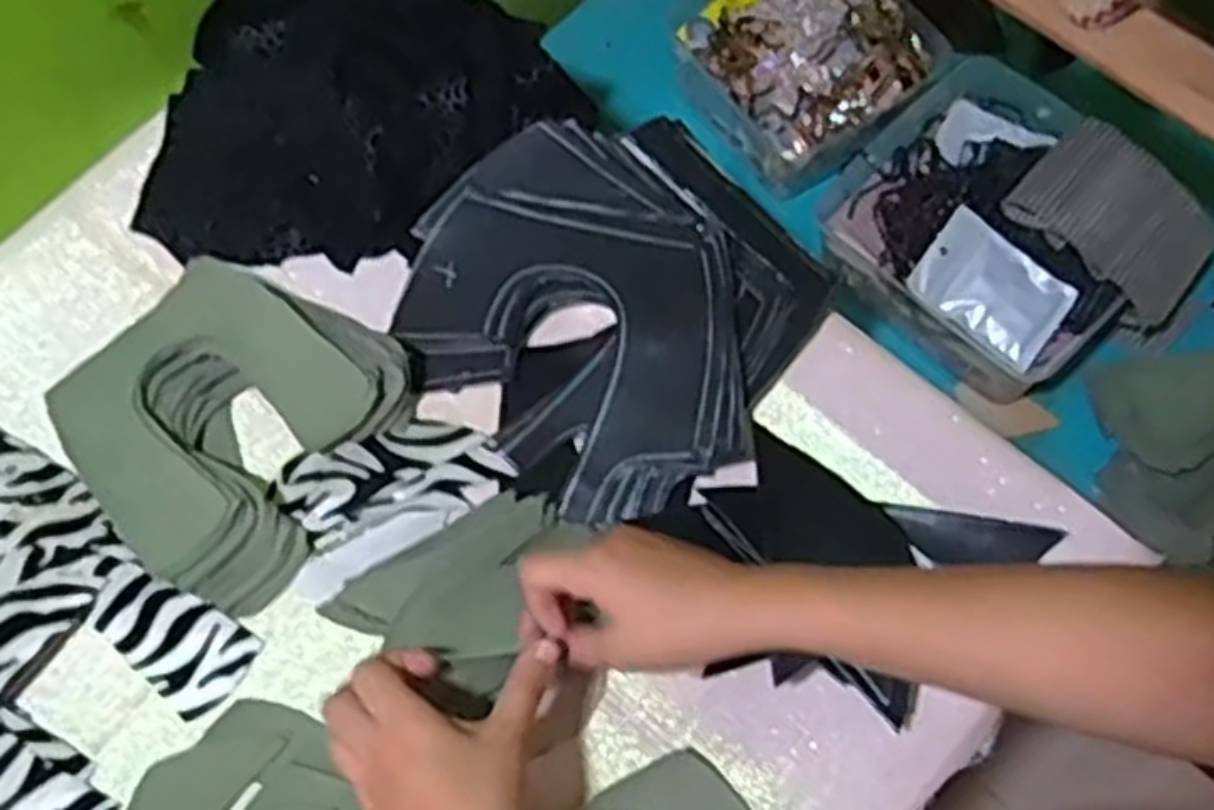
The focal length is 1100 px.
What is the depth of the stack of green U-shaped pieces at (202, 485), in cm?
59.6
